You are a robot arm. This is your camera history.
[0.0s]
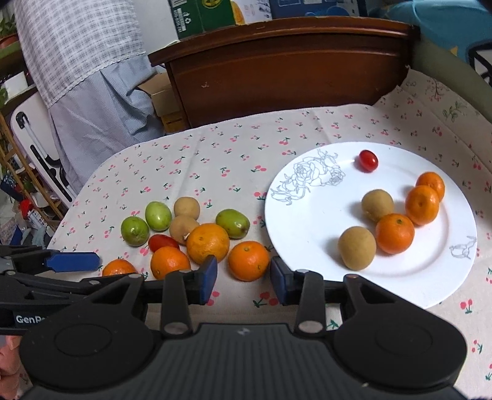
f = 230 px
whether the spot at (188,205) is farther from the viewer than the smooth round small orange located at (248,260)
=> Yes
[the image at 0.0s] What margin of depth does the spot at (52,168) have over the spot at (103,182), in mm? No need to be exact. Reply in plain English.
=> With the spot at (103,182) set to zero depth, the spot at (52,168) sits at 279 mm.
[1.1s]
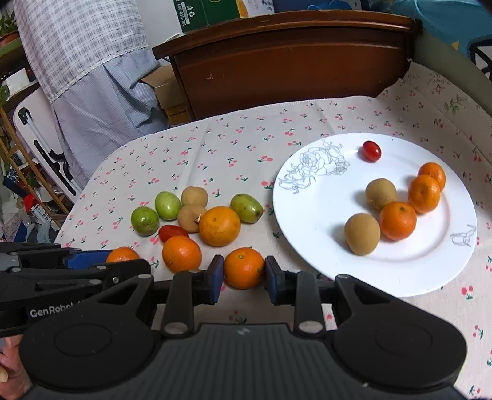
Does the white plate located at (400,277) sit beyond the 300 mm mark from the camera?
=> No
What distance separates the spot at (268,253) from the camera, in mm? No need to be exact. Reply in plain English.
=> The image puts the spot at (268,253) at a depth of 181 mm.
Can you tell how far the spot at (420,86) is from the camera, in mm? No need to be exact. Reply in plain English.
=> In this image, the depth of the spot at (420,86) is roughly 238 mm.
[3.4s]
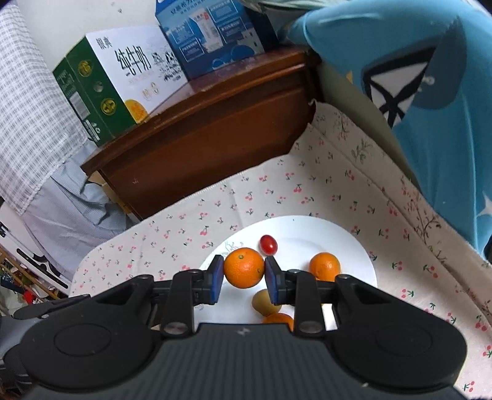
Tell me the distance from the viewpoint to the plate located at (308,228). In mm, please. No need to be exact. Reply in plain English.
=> Relative to the camera, the plate located at (308,228) sits at a depth of 259 mm.
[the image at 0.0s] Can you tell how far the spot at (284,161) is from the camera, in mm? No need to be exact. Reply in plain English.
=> The depth of the spot at (284,161) is 266 mm.
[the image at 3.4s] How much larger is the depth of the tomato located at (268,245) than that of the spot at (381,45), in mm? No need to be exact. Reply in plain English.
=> How much farther the tomato located at (268,245) is than the spot at (381,45) from the camera: 135 mm.
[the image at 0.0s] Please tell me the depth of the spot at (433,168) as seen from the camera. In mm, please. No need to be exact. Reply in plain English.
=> The spot at (433,168) has a depth from the camera of 183 mm.
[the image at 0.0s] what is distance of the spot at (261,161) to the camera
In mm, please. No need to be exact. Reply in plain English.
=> The spot at (261,161) sits 273 mm from the camera.
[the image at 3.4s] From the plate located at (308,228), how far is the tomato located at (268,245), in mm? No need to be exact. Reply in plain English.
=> A straight line from the plate located at (308,228) to the tomato located at (268,245) would be 50 mm long.
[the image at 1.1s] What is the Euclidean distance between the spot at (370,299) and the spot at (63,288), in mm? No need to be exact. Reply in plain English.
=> Measured point to point, the spot at (370,299) and the spot at (63,288) are 139 mm apart.
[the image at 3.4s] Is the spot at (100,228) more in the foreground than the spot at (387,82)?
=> No
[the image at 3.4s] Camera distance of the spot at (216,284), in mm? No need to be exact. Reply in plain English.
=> The spot at (216,284) has a depth from the camera of 107 mm.
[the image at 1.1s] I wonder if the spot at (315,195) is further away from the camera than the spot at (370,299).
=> Yes
